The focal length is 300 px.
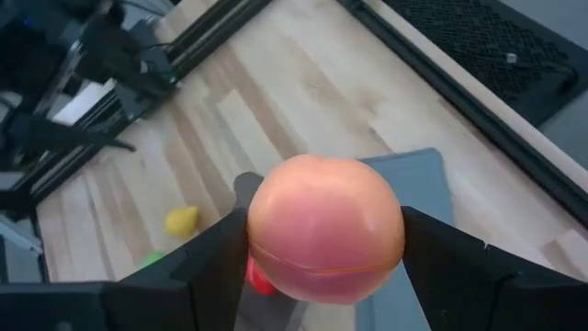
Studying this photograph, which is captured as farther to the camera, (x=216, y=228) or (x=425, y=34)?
(x=425, y=34)

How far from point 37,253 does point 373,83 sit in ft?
2.281

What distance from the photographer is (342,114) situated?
0.439m

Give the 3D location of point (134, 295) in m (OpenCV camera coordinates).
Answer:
(-0.023, 0.018, 0.042)

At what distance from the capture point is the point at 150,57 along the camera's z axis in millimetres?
563

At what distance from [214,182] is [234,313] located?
16.24 inches

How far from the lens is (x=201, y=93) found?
1.792 ft

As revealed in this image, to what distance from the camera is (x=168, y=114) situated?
560 mm

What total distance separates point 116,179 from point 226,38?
33.9 cm

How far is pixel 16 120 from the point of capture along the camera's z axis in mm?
245

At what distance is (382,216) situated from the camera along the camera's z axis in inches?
3.34

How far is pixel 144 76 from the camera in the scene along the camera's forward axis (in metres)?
0.524

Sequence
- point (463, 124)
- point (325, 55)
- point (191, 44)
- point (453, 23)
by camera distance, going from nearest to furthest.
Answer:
point (463, 124), point (325, 55), point (191, 44), point (453, 23)

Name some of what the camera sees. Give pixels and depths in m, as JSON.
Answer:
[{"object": "round peach-coloured toy fruit", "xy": [325, 241], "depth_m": 0.082}]

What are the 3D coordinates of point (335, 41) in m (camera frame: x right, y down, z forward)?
(0.065, -0.199, 0.476)

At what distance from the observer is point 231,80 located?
529 millimetres

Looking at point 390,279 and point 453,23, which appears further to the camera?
point 453,23

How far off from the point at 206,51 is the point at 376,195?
55.6 cm
